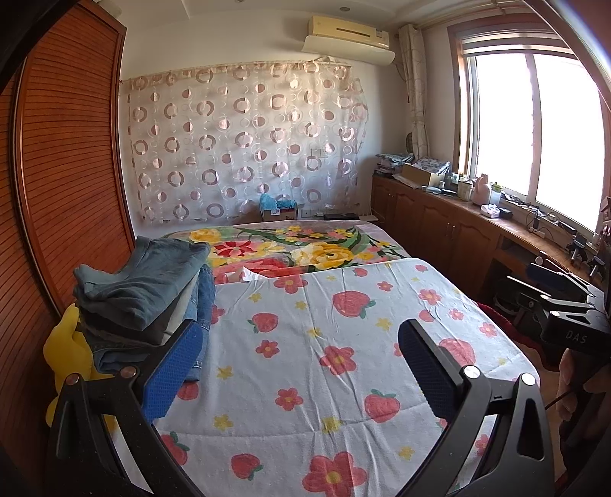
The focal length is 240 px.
Question: Next, the distance between the floral blanket located at x=306, y=249 and the spot at x=419, y=279. Measure in meters. Tell me briefly.
Answer: Around 0.765m.

Question: Tell me the distance from the camera to the strawberry-print sheet located at x=325, y=344. Measure in meters. Tell me briefly.
Answer: 0.339m, roughly.

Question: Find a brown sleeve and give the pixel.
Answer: I can't see the brown sleeve here.

Question: Give me the range from the camera to the spot at x=129, y=220. Measure in meters. Tell me briefly.
Answer: Close to 1.008m.

Question: Give a pixel on the cluttered wooden cabinet, and its distance along the optical axis in meters.
Answer: x=458, y=214, 1.303m

